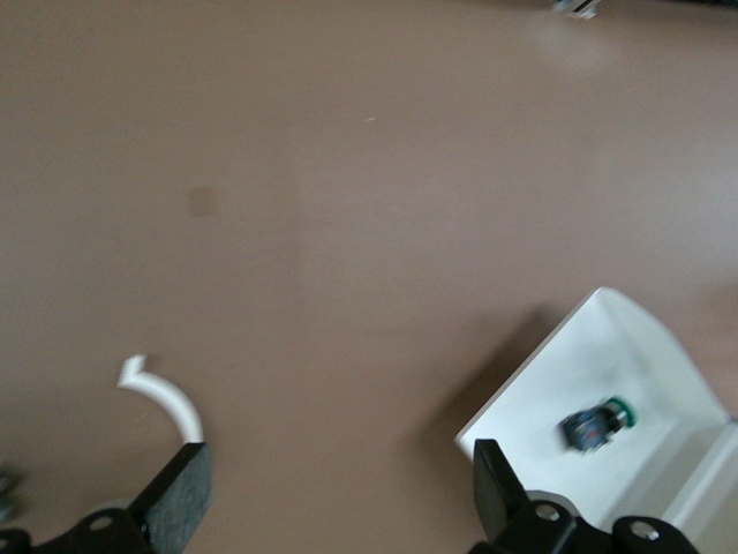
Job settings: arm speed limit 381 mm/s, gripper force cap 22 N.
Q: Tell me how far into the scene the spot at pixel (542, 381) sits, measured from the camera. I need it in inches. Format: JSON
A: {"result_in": 21.9}
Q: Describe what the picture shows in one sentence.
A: Above a plain brown surface, a white scoop holding a small dark object with a green ring is at the lower right, and a curved white piece is by a black gripper finger at the lower left.
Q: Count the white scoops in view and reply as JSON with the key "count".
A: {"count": 1}
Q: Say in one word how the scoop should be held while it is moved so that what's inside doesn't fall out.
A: Level
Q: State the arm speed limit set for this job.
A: 381 mm/s
